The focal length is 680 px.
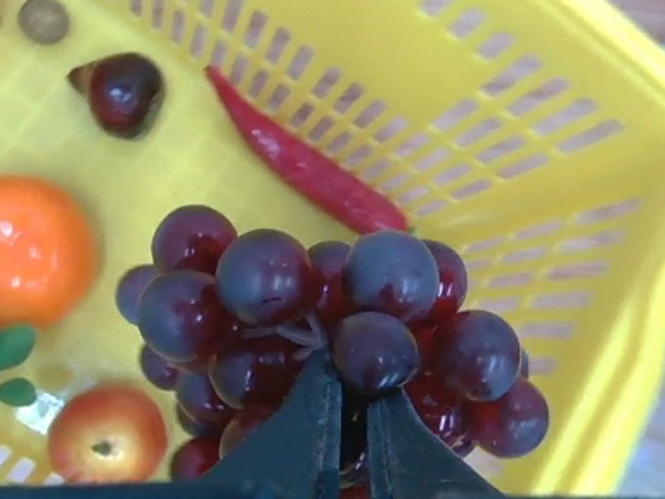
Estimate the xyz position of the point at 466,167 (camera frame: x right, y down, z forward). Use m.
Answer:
(0.078, -0.047, 0.393)

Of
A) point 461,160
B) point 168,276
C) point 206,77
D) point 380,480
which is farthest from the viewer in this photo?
point 206,77

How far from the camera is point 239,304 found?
0.130m

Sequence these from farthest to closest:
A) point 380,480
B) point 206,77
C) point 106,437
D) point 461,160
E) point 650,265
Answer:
point 206,77, point 461,160, point 106,437, point 650,265, point 380,480

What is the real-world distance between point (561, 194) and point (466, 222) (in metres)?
0.090

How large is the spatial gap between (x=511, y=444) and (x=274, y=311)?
0.059 m

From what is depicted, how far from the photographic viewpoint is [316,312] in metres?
0.139

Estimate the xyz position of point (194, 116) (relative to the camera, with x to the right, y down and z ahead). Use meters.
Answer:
(-0.089, -0.086, 0.448)

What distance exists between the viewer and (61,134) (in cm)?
42.8

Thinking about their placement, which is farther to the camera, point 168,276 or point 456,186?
point 456,186

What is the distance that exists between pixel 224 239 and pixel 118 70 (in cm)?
27.8

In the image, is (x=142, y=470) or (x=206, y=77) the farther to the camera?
(x=206, y=77)

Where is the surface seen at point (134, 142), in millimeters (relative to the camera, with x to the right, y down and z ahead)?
(-125, -67, 437)

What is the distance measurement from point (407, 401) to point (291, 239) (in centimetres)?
4.2

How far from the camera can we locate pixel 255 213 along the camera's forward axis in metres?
0.450

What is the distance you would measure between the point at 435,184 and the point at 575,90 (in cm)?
13.7

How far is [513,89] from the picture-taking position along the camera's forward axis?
30.4cm

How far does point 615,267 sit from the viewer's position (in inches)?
10.64

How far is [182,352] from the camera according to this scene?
0.450 feet

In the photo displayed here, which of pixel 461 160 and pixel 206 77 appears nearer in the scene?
pixel 461 160

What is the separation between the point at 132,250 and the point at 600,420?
30.0 centimetres

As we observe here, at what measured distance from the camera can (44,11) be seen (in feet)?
1.356

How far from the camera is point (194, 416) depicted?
153 millimetres
